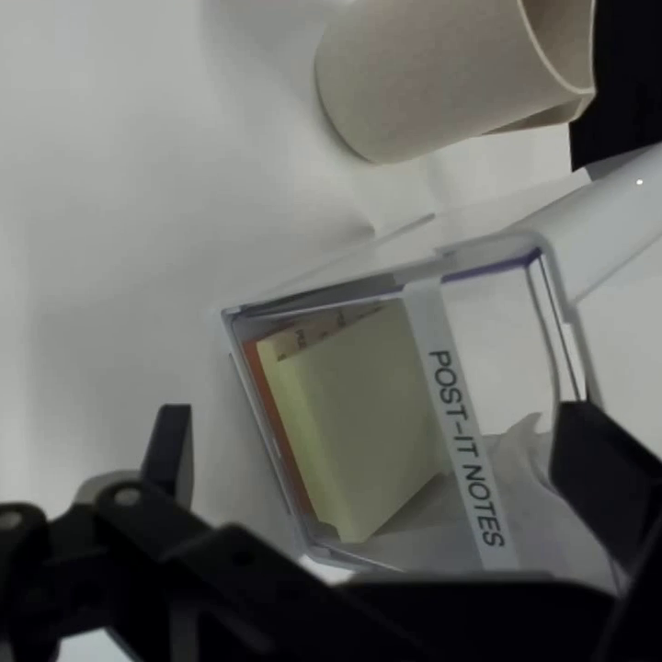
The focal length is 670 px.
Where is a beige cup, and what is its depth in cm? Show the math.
Position in the image: (444, 72)
Endpoints: (317, 81), (593, 81)
Apparent size = 593 - 317 = 276 px
Actual size ≈ 11.7 cm
Distance = focal length × actual size / apparent size = 670 × 11.7 / 276 = 28.4 cm
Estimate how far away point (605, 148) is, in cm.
225.6
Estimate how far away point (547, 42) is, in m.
0.301
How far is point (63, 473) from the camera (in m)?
0.222
